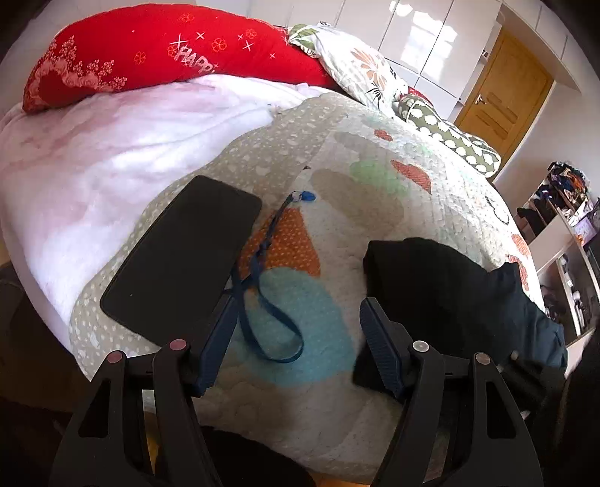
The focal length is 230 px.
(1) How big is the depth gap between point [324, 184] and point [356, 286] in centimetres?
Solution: 8.2 centimetres.
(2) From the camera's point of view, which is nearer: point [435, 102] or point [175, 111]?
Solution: Point [175, 111].
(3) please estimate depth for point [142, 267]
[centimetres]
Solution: 13.6 centimetres.
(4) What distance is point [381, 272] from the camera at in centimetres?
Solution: 17.9 centimetres.
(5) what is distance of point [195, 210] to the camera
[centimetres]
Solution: 18.7 centimetres.
